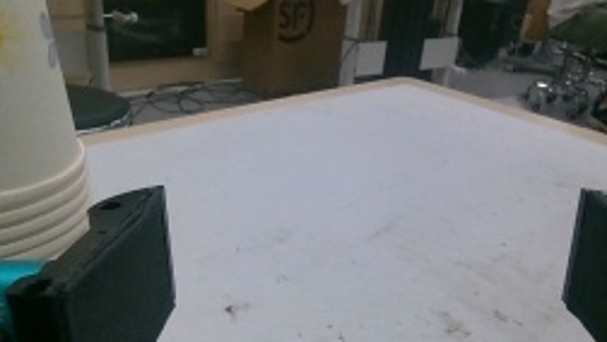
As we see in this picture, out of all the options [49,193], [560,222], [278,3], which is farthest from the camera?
[278,3]

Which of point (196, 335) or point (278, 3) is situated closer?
point (196, 335)

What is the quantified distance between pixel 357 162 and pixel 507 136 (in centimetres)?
20.8

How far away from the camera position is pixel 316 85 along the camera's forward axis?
9.494 ft

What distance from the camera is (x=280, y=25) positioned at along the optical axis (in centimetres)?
261.9

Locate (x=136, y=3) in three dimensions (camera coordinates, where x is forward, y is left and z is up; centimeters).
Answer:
(261.8, 80.5, 80.2)

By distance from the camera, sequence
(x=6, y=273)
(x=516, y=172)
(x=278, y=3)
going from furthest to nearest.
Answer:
(x=278, y=3), (x=516, y=172), (x=6, y=273)

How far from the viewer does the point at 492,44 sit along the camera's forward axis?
4143 millimetres

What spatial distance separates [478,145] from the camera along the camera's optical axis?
52.5cm

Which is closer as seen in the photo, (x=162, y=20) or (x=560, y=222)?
(x=560, y=222)

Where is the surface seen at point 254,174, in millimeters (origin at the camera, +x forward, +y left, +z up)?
(420, 39, -4)

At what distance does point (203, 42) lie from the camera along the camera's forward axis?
291.9 centimetres

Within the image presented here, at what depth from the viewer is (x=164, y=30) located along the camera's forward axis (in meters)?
2.757

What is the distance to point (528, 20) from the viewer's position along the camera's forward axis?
467.8 cm

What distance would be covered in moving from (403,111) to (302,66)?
222.6 centimetres

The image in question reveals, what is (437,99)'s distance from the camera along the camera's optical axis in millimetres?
676

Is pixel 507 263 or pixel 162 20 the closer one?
pixel 507 263

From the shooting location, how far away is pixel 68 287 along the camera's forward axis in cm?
6.8

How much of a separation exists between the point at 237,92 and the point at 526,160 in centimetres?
245.3

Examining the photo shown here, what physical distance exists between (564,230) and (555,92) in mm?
3314

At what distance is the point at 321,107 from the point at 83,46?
1567 mm

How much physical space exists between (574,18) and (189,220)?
9.738 ft

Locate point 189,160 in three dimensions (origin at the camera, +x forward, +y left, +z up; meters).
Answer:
(0.432, 0.093, 0.008)
